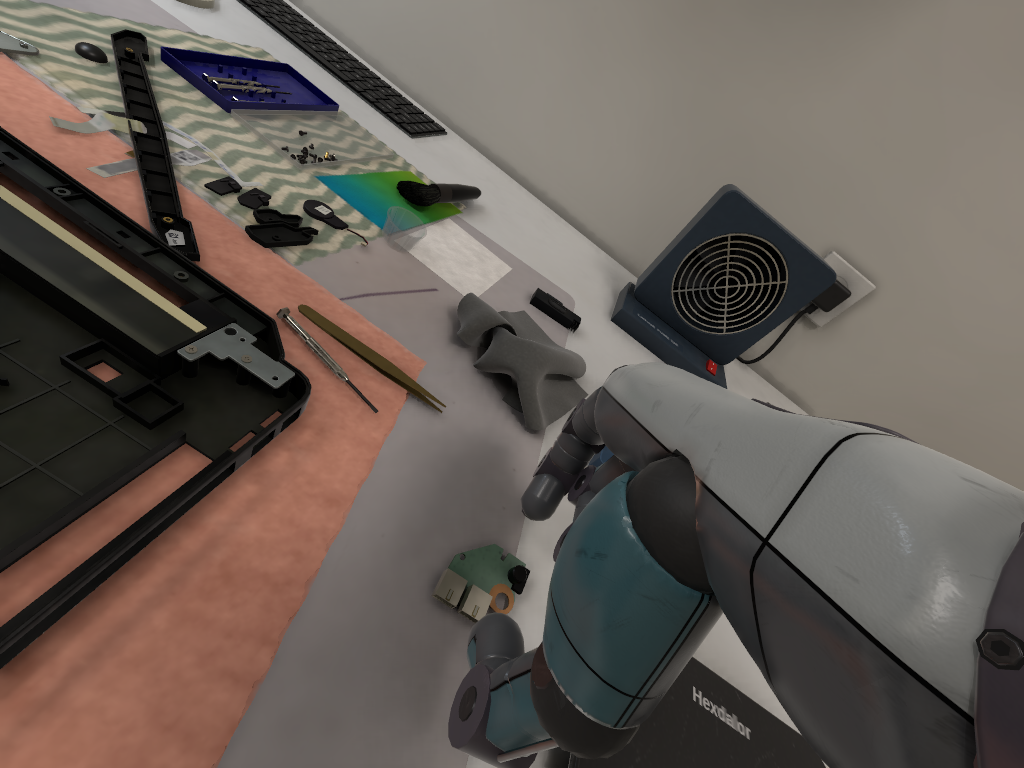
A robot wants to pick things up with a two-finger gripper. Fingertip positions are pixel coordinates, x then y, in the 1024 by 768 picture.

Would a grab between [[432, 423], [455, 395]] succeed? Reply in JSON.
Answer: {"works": false, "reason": "off_balance"}

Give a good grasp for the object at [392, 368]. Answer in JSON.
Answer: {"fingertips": [[366, 380], [395, 356]]}

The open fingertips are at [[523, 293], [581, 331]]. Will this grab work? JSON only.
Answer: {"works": true}

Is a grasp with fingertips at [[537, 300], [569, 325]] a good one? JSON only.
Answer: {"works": false, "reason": "too_narrow"}

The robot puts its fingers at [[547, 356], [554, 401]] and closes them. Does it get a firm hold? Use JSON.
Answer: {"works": true}

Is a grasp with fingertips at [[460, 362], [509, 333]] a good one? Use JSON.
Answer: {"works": true}

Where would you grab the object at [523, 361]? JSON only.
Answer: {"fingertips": [[500, 414], [544, 405]]}

